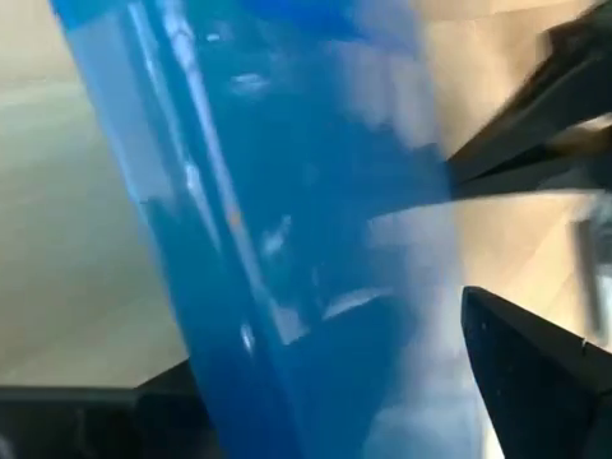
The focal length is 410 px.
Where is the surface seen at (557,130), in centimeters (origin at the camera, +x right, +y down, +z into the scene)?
(9.3, -3.6, 14.5)

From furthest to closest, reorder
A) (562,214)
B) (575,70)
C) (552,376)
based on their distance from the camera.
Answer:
(562,214)
(575,70)
(552,376)

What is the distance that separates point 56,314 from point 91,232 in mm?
18

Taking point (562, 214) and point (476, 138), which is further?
point (562, 214)

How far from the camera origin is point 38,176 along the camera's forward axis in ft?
0.276

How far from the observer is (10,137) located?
0.081 meters

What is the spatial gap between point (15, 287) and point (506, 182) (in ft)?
0.524

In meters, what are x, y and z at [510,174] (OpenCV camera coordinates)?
(0.082, -0.022, 0.159)

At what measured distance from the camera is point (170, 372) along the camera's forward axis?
0.212 ft

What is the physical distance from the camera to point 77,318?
0.289ft

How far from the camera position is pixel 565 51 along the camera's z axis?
0.144 meters

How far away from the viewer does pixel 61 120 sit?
87 millimetres

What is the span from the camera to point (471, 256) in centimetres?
19.7

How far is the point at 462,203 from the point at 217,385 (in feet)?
0.533

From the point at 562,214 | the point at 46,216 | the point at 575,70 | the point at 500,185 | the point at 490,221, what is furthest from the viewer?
the point at 562,214

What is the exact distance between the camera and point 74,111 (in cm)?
8.8

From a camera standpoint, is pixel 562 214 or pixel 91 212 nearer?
pixel 91 212

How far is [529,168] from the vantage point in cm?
15.5

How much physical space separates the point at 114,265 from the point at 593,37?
0.522ft

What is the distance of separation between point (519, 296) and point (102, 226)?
0.227 meters

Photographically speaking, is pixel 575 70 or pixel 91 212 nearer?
pixel 91 212

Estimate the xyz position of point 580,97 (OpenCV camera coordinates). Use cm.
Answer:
(9.6, -4.6, 13.7)
